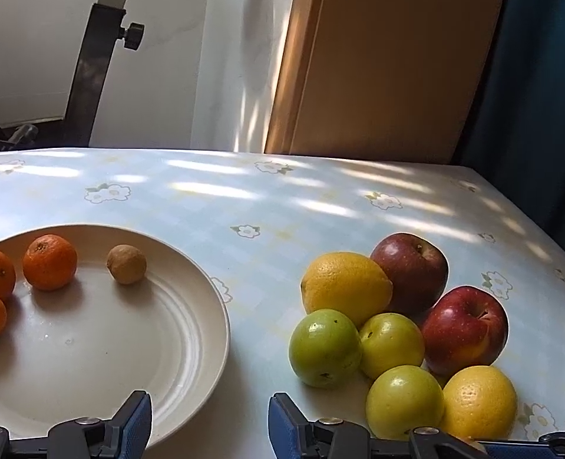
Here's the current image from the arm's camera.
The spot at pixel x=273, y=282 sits 13.6 inches from the camera.
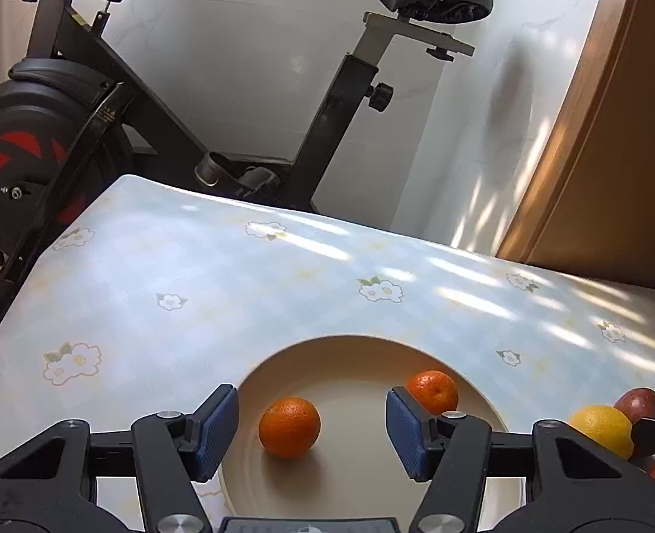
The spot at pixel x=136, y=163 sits 32.8 inches from the camera.
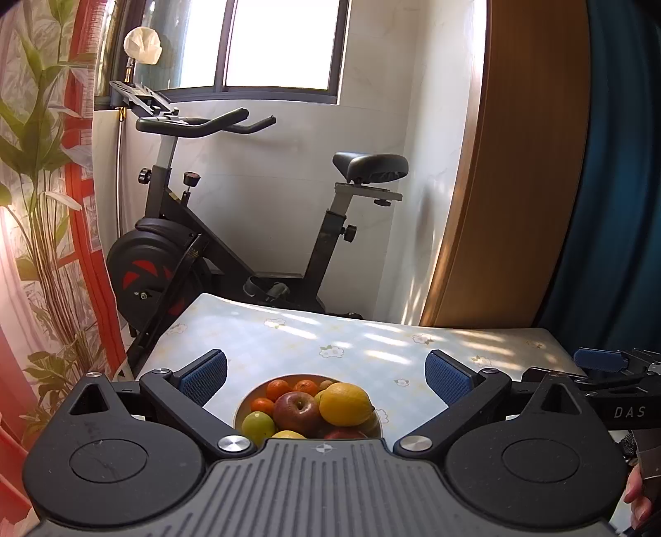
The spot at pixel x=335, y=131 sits 41.6 inches from the camera.
